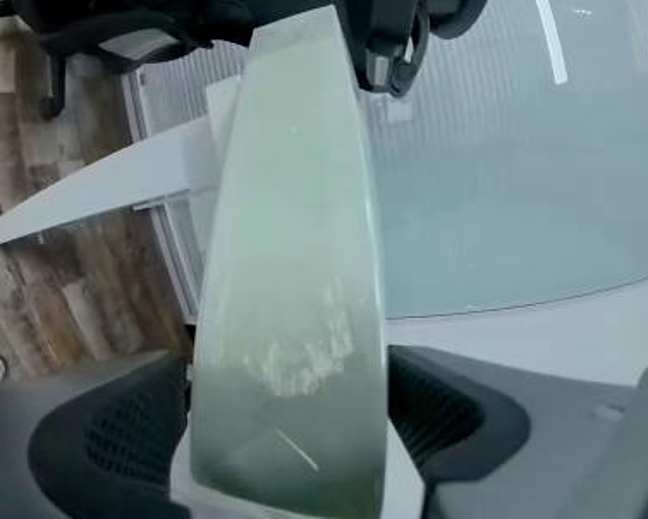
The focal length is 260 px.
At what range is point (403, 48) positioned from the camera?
0.219 m

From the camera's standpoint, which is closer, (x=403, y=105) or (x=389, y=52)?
(x=389, y=52)

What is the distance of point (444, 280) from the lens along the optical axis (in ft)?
2.593

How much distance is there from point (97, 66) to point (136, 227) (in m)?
0.596

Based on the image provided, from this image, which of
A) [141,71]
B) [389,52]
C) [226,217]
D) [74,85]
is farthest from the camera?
[141,71]

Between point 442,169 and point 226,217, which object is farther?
point 442,169

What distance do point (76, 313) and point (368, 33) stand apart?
93.2cm

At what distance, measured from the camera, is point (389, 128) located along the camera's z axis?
64.4 centimetres

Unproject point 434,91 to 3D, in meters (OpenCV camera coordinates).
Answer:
(0.304, -0.437, 0.585)

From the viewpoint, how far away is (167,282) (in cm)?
93.9

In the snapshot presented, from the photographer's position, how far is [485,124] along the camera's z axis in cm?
59.6

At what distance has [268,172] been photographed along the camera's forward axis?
3.54 inches

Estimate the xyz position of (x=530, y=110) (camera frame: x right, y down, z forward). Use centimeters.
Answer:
(58.5, -38.9, 55.4)

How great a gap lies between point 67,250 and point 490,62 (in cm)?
128.0

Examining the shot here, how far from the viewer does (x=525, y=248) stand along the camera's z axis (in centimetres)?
70.6

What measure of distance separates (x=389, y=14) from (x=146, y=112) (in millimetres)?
914

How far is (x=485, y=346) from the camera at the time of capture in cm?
83.3

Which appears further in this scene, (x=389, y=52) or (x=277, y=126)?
(x=389, y=52)

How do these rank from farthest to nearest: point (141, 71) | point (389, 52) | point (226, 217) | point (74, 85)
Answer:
point (141, 71), point (74, 85), point (389, 52), point (226, 217)

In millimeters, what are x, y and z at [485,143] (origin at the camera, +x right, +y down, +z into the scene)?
(451, -305, 616)

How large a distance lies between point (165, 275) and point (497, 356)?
4.195 ft

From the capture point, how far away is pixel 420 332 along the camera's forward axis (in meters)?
0.850

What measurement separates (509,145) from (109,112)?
127.0 centimetres
